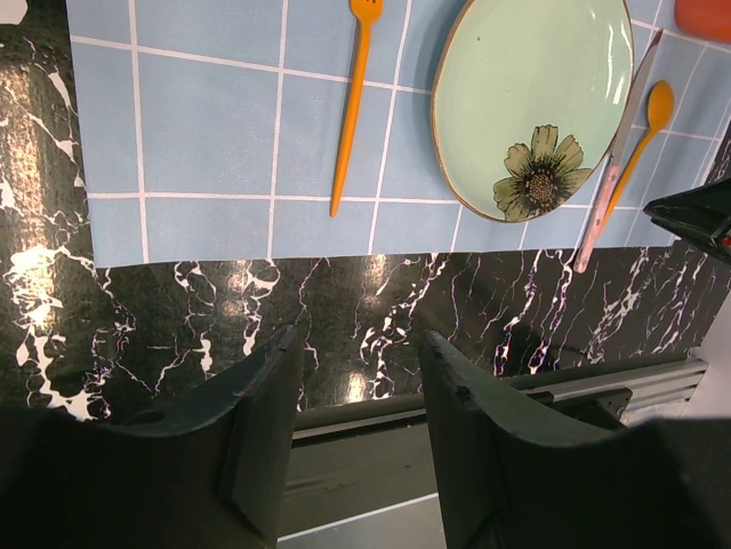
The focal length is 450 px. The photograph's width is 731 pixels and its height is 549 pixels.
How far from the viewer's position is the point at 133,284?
29.7 cm

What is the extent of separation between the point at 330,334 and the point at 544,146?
0.812ft

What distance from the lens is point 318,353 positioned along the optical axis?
0.389 m

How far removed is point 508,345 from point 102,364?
394 millimetres

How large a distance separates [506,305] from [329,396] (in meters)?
0.206

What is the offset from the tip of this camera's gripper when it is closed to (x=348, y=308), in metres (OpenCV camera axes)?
(-0.014, 0.006, 0.233)

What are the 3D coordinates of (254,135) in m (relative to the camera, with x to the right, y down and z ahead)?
(-0.074, -0.093, 0.289)

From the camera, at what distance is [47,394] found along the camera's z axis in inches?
11.94

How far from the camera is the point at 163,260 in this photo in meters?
0.298

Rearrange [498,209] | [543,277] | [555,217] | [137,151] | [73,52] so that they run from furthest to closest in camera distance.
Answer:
[543,277], [555,217], [498,209], [137,151], [73,52]

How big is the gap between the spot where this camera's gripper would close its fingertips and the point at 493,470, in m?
0.085

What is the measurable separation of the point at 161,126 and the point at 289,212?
9.8cm

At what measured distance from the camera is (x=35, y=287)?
0.273m

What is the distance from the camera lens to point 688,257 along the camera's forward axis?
1.918 feet

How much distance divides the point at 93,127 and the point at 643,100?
46.4 cm

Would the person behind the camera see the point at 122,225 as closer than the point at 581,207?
Yes

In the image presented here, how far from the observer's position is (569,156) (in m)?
0.399

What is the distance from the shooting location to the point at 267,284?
340 millimetres

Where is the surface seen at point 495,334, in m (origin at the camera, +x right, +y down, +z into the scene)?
(0.138, 0.060, 0.481)

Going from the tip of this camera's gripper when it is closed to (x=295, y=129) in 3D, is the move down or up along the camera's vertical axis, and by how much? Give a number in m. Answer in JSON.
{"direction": "up", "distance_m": 0.119}

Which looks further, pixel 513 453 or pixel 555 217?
pixel 555 217

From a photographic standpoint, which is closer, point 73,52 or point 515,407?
point 515,407

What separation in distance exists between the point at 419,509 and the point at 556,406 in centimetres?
22.3

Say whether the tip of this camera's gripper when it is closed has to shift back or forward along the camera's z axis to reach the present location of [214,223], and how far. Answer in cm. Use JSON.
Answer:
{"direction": "forward", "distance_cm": 15.3}

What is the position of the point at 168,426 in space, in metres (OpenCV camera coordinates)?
(-0.029, 0.022, 0.065)

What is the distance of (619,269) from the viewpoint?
527 mm

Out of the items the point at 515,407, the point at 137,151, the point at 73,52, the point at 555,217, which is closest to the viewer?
the point at 515,407
